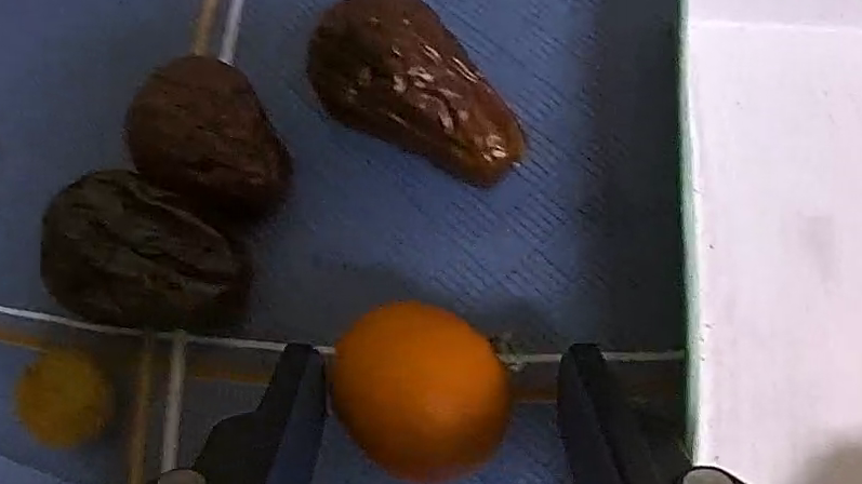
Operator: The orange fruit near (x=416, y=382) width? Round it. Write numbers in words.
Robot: three centimetres
